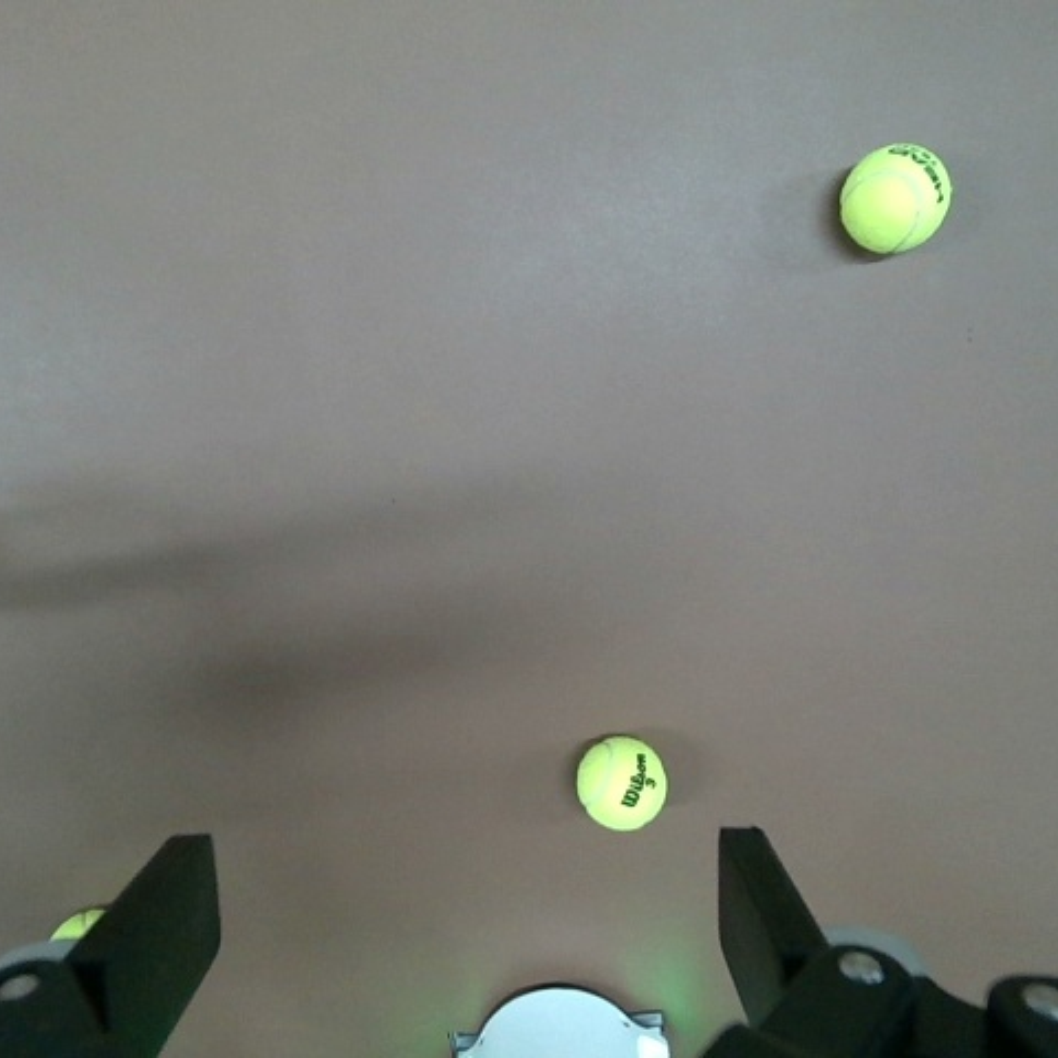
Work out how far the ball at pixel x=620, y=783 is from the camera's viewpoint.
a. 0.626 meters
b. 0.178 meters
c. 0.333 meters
a. 0.626 meters
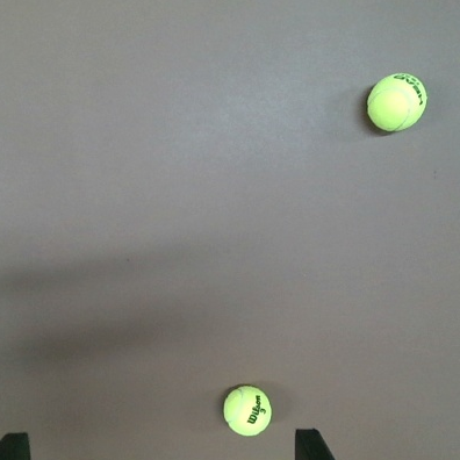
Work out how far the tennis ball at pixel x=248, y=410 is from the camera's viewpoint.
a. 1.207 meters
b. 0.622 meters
b. 0.622 meters
